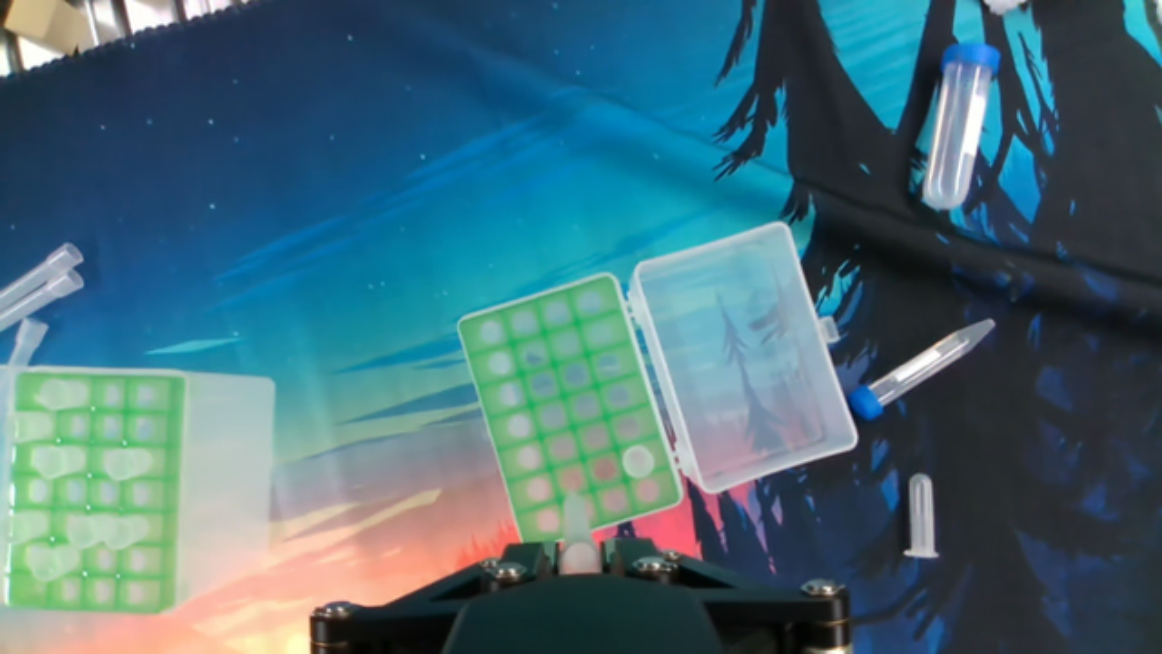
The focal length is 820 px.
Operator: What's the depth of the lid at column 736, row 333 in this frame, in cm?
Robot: 54.9
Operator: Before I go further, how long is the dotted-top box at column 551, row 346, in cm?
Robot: 12.2
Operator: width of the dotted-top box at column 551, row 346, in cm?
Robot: 8.5
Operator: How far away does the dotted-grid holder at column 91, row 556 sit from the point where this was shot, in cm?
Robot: 41.9
